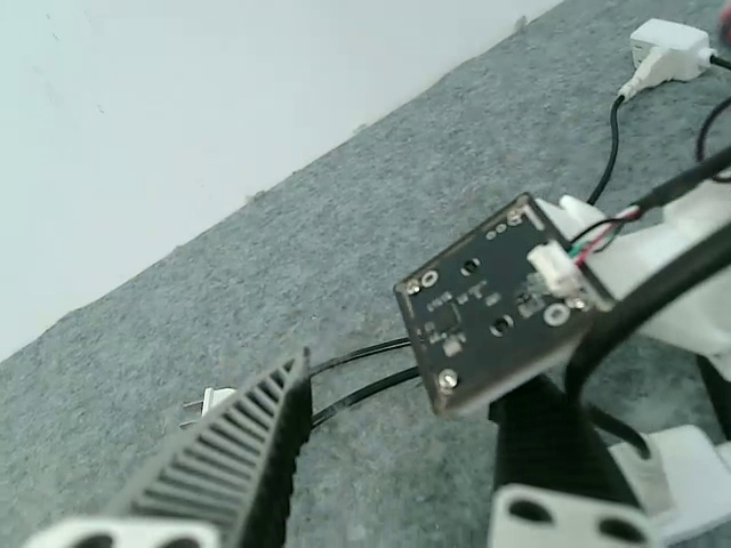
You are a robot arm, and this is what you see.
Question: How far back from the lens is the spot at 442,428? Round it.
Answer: 0.24 metres.

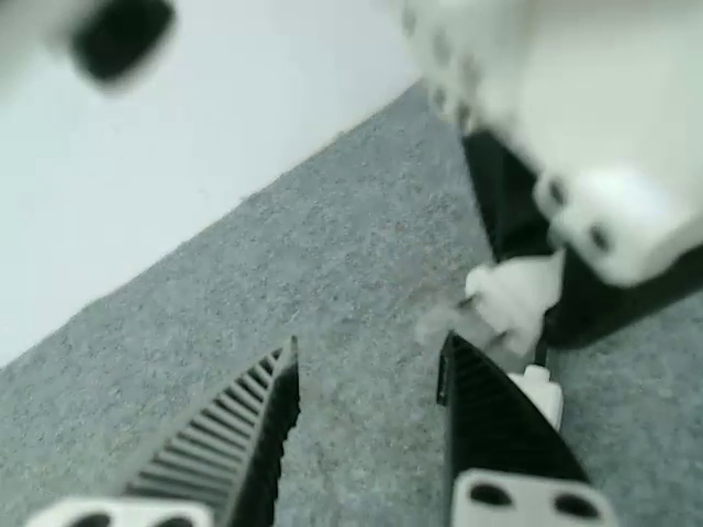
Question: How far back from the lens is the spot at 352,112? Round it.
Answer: 0.53 metres.

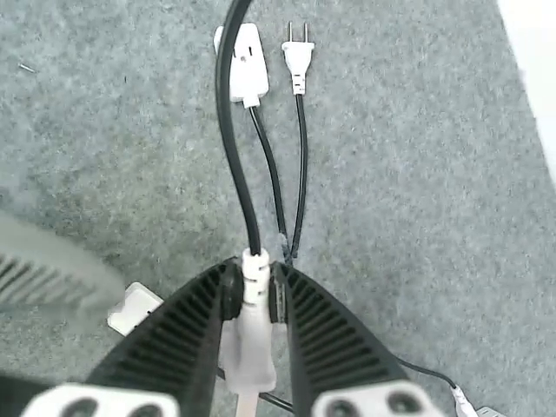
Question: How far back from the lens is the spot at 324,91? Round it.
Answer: 0.32 metres.

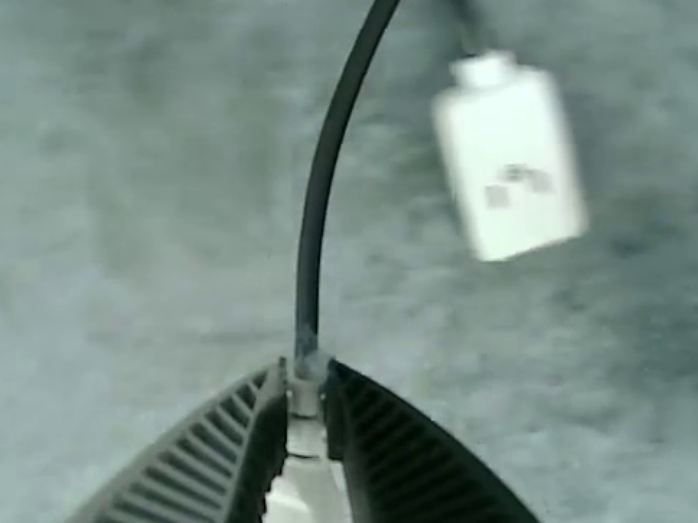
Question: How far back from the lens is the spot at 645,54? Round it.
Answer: 0.19 metres.

